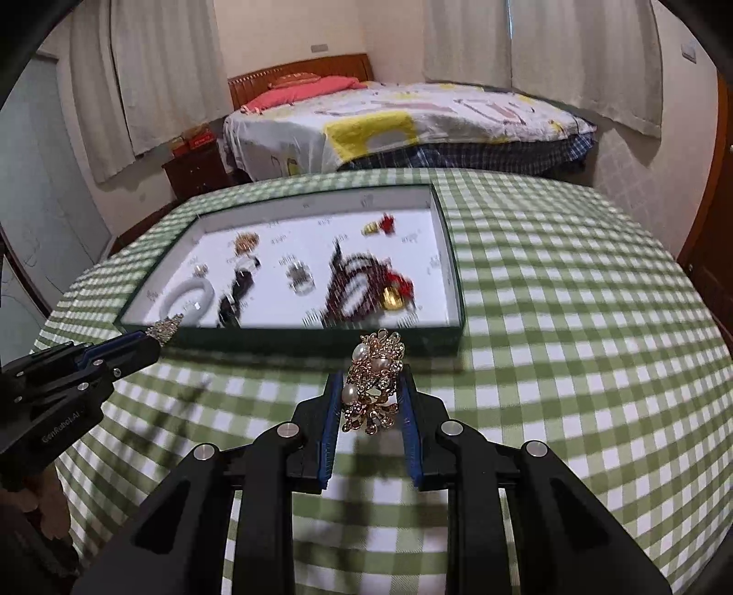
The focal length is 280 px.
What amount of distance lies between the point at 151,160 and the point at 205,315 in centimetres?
246.8

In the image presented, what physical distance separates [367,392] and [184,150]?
2.359 m

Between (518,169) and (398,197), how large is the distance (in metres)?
0.813

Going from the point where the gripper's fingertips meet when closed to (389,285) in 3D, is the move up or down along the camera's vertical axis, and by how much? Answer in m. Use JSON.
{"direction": "up", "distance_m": 0.052}

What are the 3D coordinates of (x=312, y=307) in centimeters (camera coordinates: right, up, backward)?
(-4.7, -0.1, -22.5)

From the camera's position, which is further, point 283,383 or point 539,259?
point 539,259

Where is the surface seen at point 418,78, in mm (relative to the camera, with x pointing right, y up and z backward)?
(386, 1858, -1715)

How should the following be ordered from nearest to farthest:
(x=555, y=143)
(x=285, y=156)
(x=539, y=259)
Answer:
(x=539, y=259)
(x=285, y=156)
(x=555, y=143)

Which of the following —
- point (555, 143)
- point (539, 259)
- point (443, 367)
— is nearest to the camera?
point (443, 367)

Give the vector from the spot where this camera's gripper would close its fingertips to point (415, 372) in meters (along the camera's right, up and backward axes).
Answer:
(0.027, -0.006, -0.047)

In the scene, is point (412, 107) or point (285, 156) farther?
point (285, 156)

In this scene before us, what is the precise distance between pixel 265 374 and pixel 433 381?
0.115 metres

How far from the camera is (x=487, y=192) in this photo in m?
0.370

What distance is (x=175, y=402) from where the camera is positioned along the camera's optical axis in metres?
0.173

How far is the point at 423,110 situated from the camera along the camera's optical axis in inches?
21.87

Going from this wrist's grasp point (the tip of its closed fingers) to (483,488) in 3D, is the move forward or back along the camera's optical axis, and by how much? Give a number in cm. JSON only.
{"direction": "back", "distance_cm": 7.8}

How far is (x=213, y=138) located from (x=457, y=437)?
7.602ft

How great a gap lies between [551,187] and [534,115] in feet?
2.627

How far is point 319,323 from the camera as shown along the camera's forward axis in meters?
0.212

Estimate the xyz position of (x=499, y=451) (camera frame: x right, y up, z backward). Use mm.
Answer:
(38, -43, -68)

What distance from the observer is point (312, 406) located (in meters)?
0.090

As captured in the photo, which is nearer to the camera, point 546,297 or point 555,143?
point 546,297

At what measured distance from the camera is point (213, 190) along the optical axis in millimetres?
1809

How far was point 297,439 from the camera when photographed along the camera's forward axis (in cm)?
7.2

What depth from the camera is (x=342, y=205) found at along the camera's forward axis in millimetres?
321

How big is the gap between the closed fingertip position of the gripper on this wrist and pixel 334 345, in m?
0.056

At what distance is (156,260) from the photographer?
0.875 ft
